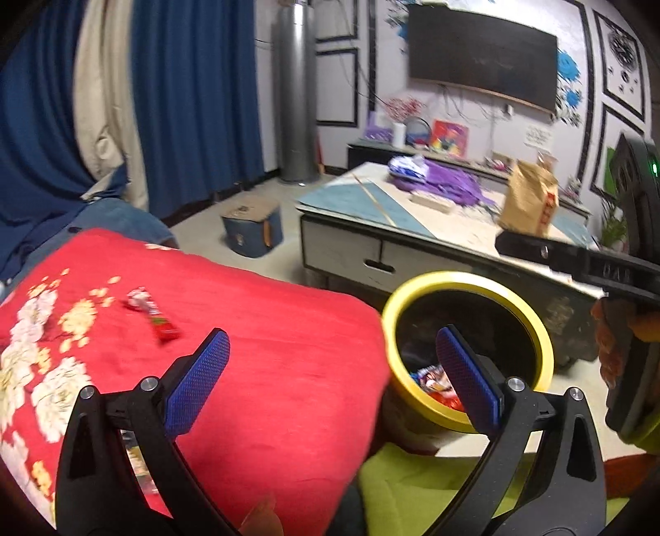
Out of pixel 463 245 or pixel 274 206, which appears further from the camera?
pixel 274 206

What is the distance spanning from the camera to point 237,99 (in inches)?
65.02

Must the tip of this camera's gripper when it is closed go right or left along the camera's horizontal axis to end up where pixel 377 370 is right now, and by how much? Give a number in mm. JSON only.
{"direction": "right", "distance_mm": 43}

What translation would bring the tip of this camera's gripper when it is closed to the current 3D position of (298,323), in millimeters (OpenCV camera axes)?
(-30, 23, 105)

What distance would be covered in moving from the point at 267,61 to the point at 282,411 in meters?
2.59

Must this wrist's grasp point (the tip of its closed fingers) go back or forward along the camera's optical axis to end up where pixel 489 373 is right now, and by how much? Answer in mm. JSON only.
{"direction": "back", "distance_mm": 61}

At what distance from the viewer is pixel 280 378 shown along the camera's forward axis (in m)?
0.18

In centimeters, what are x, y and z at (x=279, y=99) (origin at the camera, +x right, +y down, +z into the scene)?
(-44.7, -146.1, 191.0)

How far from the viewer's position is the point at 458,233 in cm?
69.0

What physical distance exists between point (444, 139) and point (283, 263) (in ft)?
5.25

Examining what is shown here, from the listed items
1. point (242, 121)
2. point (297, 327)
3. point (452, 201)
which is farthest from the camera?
point (242, 121)

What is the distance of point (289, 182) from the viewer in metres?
2.34

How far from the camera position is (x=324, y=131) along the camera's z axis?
2.27 meters

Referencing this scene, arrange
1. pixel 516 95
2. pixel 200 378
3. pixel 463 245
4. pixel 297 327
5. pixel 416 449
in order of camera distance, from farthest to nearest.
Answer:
pixel 516 95 > pixel 463 245 > pixel 416 449 > pixel 297 327 > pixel 200 378

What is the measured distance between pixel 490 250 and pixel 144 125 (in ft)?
6.46

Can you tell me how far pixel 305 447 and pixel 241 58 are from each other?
7.563 feet

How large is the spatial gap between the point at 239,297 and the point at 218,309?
0.088 ft

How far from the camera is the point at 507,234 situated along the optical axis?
137mm

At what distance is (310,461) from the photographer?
0.13 metres

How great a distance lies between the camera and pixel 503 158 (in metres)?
1.55

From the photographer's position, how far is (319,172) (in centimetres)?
243.6

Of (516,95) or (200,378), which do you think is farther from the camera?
(516,95)

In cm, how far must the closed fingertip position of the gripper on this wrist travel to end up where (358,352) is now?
9.8

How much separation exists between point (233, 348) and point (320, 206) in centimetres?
67.9

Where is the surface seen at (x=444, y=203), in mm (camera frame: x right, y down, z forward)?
(397, -207, 803)

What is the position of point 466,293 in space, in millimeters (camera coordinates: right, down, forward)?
(236, 53, 391)

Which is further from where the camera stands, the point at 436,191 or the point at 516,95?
the point at 516,95
